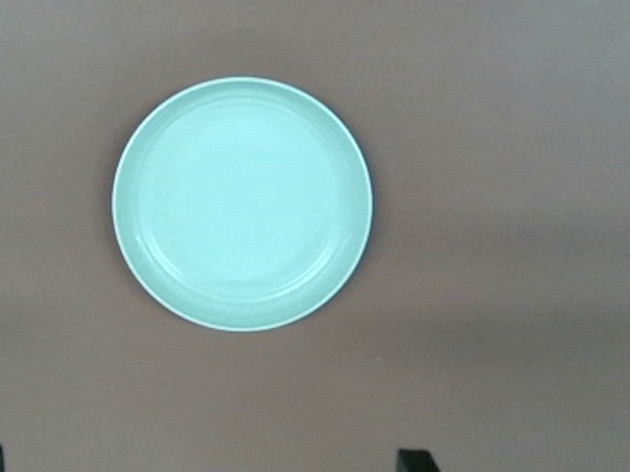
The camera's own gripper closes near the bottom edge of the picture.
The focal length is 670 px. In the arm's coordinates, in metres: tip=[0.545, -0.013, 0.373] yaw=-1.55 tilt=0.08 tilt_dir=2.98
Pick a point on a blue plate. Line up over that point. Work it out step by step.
Blue plate: pixel (242, 184)
Spot straight below the gripper: (237, 208)
Gap right in the picture ≈ 0.004 m
Gap up in the picture ≈ 0.019 m
Picture right, in the arm's axes = (cos(yaw), sin(yaw)) = (cos(-1.55), sin(-1.55)) = (0.021, -1.000)
Picture up, in the arm's axes = (-sin(yaw), cos(yaw)) = (1.000, 0.021)
Move = gap right * picture right + gap up * picture up = 0.004 * (0.021, -1.000) + 0.019 * (1.000, 0.021) = (0.019, -0.004) m
Target = tip + move = (0.545, -0.013) + (0.019, -0.004) = (0.564, -0.017) m
Length of the move = sqrt(0.019^2 + (-0.004)^2) = 0.019 m
Lined up before the move (within 0.02 m)? 0.019 < 0.02, so yes
